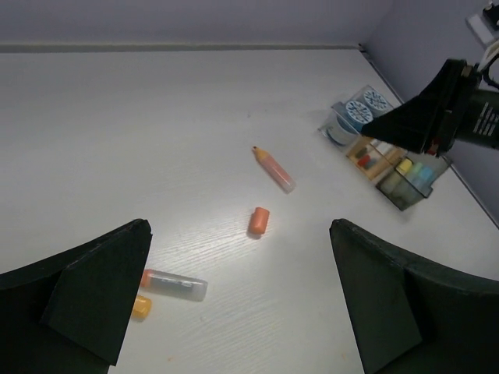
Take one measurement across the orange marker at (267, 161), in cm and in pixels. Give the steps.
Physical size ≈ 10.4 cm
Edges: (253, 146), (292, 189)
Size in pixels = √((292 − 253)² + (189 − 146)²) = 58 px
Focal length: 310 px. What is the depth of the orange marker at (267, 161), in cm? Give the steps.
Distance = focal length × physical size ÷ size in pixels = 310 × 10.4 ÷ 58 = 55.6 cm
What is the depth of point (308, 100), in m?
0.676
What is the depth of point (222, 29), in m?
0.667
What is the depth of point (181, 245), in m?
0.426
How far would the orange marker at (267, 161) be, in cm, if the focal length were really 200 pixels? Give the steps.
Distance = focal length × physical size ÷ size in pixels = 200 × 10.4 ÷ 58 = 35.9 cm
